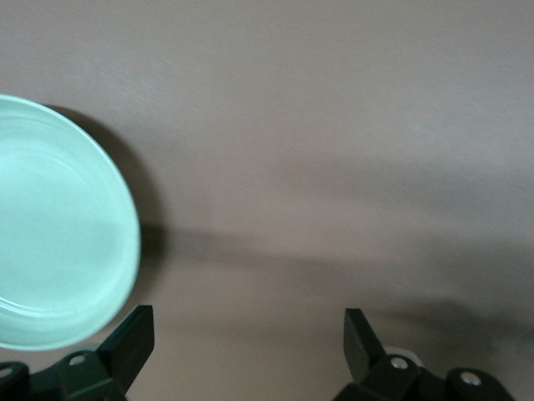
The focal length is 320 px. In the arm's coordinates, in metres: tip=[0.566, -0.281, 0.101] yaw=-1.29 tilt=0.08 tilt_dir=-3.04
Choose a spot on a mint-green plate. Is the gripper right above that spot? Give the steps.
Mint-green plate: pixel (69, 225)
Where the gripper would land: (258, 257)
Offset right in the image: about -0.153 m
Offset up in the image: about 0.032 m
Image right, in the arm's axes = (cos(yaw), sin(yaw)) = (cos(-1.29), sin(-1.29)) = (0.277, -0.961)
Image up, in the arm's axes = (-sin(yaw), cos(yaw)) = (0.961, 0.277)
Move = offset right * image right + offset up * image up = -0.153 * (0.277, -0.961) + 0.032 * (0.961, 0.277) = (-0.012, 0.156) m
Goal = tip + move = (0.566, -0.281) + (-0.012, 0.156) = (0.554, -0.125) m
Length of the move = sqrt((-0.012)^2 + 0.156^2) = 0.156 m
Lined up (within 0.02 m)? 0.156 >= 0.02, so no
